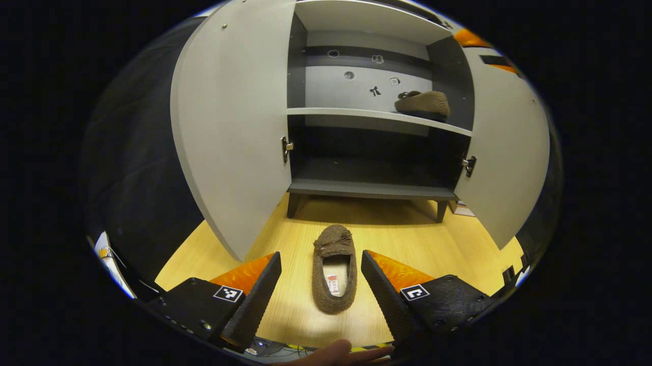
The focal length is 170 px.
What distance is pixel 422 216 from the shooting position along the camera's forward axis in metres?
0.449

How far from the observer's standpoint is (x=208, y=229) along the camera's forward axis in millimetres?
389

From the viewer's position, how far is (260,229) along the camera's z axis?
241 mm

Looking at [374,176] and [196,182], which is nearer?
[196,182]

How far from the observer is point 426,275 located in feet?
0.267

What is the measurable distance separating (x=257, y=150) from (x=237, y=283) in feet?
0.632

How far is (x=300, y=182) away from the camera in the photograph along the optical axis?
398 millimetres

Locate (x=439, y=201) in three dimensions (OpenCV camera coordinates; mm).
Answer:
(339, 53, 392)

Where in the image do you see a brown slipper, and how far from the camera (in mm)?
(334, 268), 259 mm

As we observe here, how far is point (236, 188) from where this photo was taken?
0.173 meters

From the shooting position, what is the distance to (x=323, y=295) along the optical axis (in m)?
0.200

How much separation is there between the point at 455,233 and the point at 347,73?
0.714 metres

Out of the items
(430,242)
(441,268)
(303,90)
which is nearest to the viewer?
(441,268)

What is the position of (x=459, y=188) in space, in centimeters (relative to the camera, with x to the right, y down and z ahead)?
(36.5, 0.9, 32.9)

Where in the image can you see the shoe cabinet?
(372, 189)

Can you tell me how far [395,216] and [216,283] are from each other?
0.477 m

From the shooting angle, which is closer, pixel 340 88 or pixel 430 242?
pixel 430 242

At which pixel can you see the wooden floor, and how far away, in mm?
[407, 234], 384 mm

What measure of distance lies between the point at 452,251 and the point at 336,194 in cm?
37.0

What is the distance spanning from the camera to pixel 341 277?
241mm
